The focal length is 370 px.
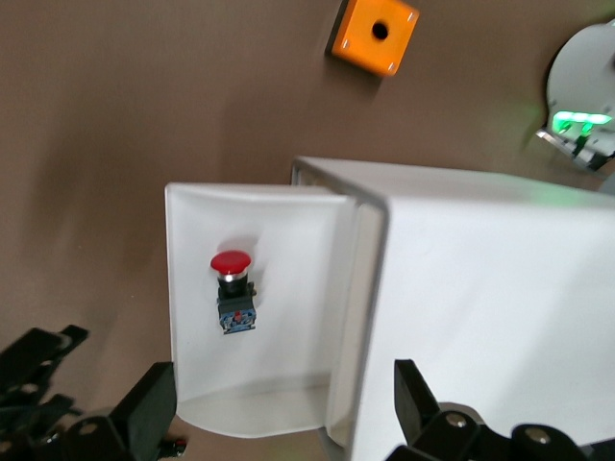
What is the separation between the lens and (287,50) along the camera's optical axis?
464 millimetres

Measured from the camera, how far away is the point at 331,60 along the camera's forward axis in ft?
1.577

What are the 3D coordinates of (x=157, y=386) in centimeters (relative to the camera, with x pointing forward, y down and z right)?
(13.2, 5.5, -5.4)

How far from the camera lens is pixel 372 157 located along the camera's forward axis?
0.544 m

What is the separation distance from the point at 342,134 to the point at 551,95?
0.340 m

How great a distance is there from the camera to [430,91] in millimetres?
534

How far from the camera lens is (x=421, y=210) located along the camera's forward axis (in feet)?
0.856

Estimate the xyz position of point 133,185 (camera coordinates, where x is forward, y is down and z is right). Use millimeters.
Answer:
(468, -58, -224)

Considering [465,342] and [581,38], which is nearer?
[465,342]

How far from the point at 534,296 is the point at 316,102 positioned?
0.343 metres

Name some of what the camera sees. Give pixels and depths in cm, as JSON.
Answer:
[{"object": "drawer", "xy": [178, 288], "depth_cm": 35.0}, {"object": "cabinet", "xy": [480, 288], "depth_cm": 29.9}]

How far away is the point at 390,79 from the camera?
51.1 cm

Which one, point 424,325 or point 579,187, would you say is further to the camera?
point 579,187

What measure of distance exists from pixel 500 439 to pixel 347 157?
46.1 cm

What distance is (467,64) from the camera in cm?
53.5

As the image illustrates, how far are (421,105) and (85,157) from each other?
452 mm

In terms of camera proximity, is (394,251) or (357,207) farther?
(357,207)

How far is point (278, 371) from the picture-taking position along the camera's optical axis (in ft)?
1.333
